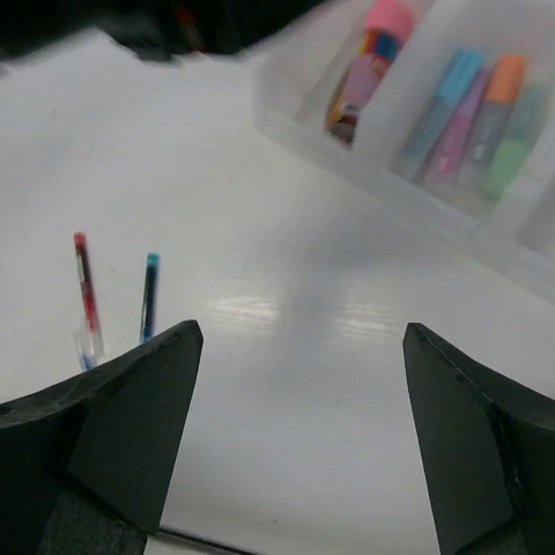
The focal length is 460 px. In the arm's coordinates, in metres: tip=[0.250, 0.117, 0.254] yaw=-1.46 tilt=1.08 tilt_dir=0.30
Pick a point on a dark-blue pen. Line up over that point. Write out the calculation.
Dark-blue pen: pixel (150, 296)
Where the gripper would land: (409, 347)
Gap right in the picture: about -0.257 m
Gap up in the picture: about 0.051 m
Picture right, in the arm's axes = (cos(yaw), sin(yaw)) = (cos(-1.46), sin(-1.46)) = (0.111, -0.994)
Picture up, in the arm's axes = (-sin(yaw), cos(yaw)) = (0.994, 0.111)
Move = gap right * picture right + gap up * picture up = -0.257 * (0.111, -0.994) + 0.051 * (0.994, 0.111) = (0.022, 0.261) m
Goal = tip + move = (0.250, 0.117) + (0.022, 0.261) = (0.272, 0.378) m
Length of the move = sqrt(0.022^2 + 0.261^2) = 0.262 m
Lined up already (within 0.02 m)? 0.262 >= 0.02, so no
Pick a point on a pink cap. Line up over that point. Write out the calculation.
Pink cap: pixel (390, 17)
Where the gripper would land: (409, 347)
Gap right in the picture: about -0.001 m
Gap up in the picture: about 0.277 m
Picture right, in the arm's axes = (cos(yaw), sin(yaw)) = (cos(-1.46), sin(-1.46)) = (0.111, -0.994)
Picture up, in the arm's axes = (-sin(yaw), cos(yaw)) = (0.994, 0.111)
Move = gap right * picture right + gap up * picture up = -0.001 * (0.111, -0.994) + 0.277 * (0.994, 0.111) = (0.275, 0.032) m
Goal = tip + move = (0.250, 0.117) + (0.275, 0.032) = (0.525, 0.149) m
Length of the move = sqrt(0.275^2 + 0.032^2) = 0.277 m
Lined up already (within 0.02 m)? 0.277 >= 0.02, so no
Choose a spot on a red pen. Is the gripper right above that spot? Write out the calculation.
Red pen: pixel (83, 290)
Where the gripper would land: (409, 347)
Gap right in the picture: about -0.345 m
Gap up in the picture: about 0.059 m
Picture right, in the arm's axes = (cos(yaw), sin(yaw)) = (cos(-1.46), sin(-1.46)) = (0.111, -0.994)
Picture up, in the arm's axes = (-sin(yaw), cos(yaw)) = (0.994, 0.111)
Move = gap right * picture right + gap up * picture up = -0.345 * (0.111, -0.994) + 0.059 * (0.994, 0.111) = (0.020, 0.349) m
Goal = tip + move = (0.250, 0.117) + (0.020, 0.349) = (0.270, 0.466) m
Length of the move = sqrt(0.020^2 + 0.349^2) = 0.350 m
Lined up (within 0.02 m)? 0.350 >= 0.02, so no
